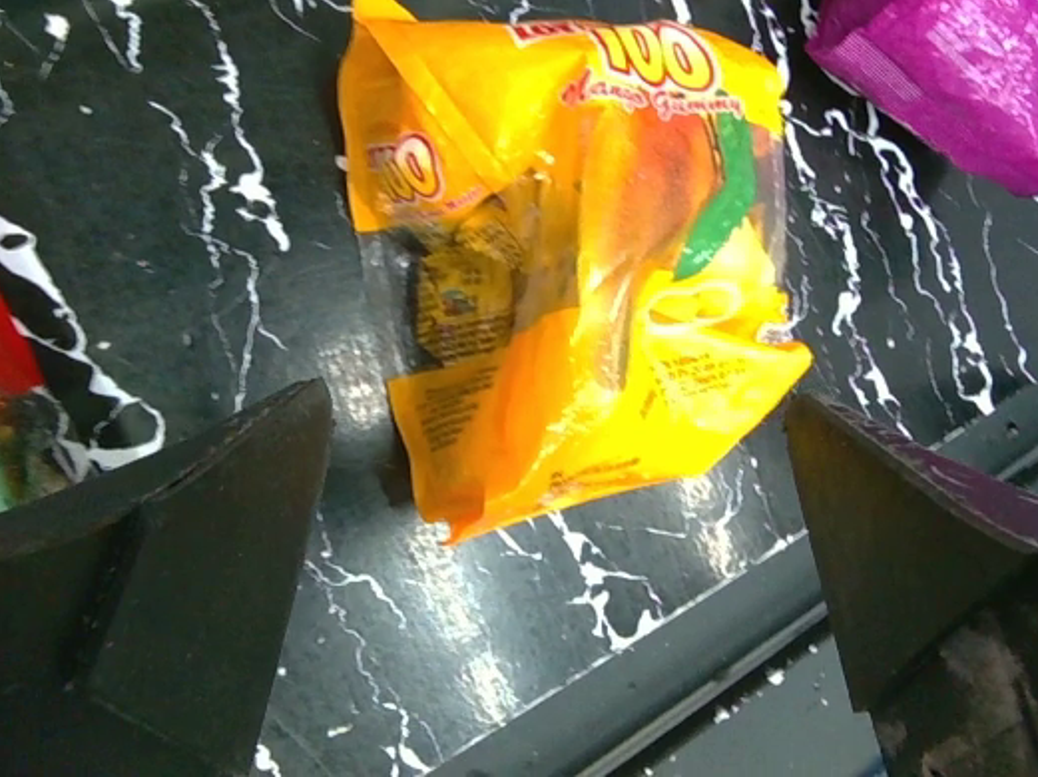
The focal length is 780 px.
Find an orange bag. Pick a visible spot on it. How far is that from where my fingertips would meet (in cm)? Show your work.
Where the fingertips would meet: at (562, 407), depth ≈ 14.9 cm
Orange bag: at (570, 269), depth ≈ 19.7 cm
Forward = object depth - fingertip depth = 19.7 - 14.9 = 4.8 cm
Right of the fingertips ≈ 0.1 cm
Down from the fingertips ≈ -2.8 cm
Distance = √(forward² + right² + down²) = √(4.8² + 0.1² + (-2.8)²) = 5.6 cm
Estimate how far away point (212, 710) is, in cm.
9.7
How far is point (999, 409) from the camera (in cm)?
38.1
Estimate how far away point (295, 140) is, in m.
0.253
